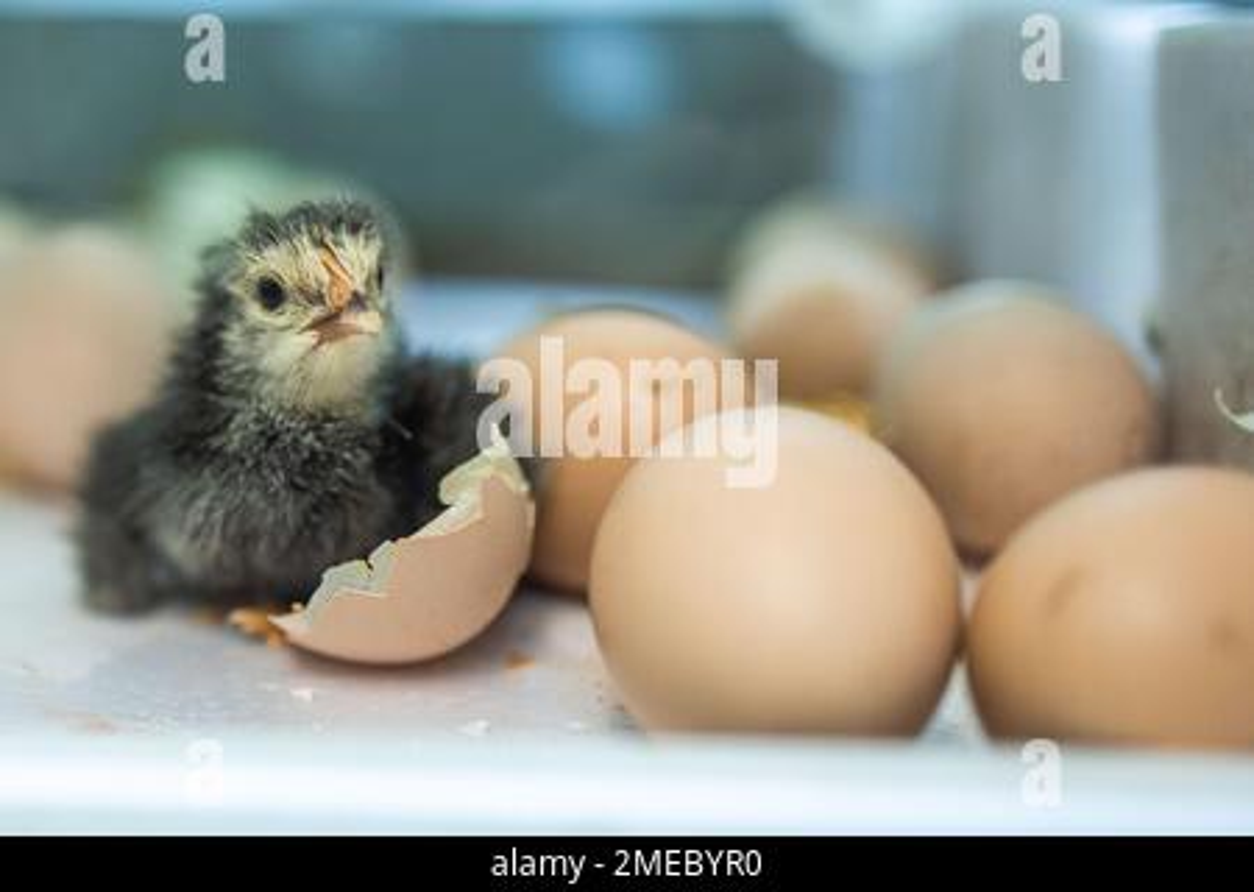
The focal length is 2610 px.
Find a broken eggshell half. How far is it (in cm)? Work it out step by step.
Location: (427, 575)
Opposite edges: (319, 653), (528, 494)
Span in pixels = √((528 - 319)² + (653 - 494)²) = 263 px
Physical span ≈ 3.6 cm
Depth = focal length · physical span / span in pixels = 2610 · 3.6 / 263 = 35.7 cm
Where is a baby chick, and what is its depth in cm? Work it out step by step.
Location: (274, 427)
Opposite edges: (129, 611), (388, 252)
Span in pixels = √((388 - 129)² + (611 - 252)²) = 443 px
Physical span ≈ 6.2 cm
Depth = focal length · physical span / span in pixels = 2610 · 6.2 / 443 = 36.5 cm
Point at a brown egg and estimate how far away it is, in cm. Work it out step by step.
Location: (778, 589)
Opposite edges: (592, 581), (957, 597)
Span in pixels = √((957 - 592)² + (597 - 581)²) = 365 px
Physical span ≈ 4.5 cm
Depth = focal length · physical span / span in pixels = 2610 · 4.5 / 365 = 32.2 cm
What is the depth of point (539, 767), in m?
0.30
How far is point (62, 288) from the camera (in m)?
0.49
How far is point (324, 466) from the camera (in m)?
0.36
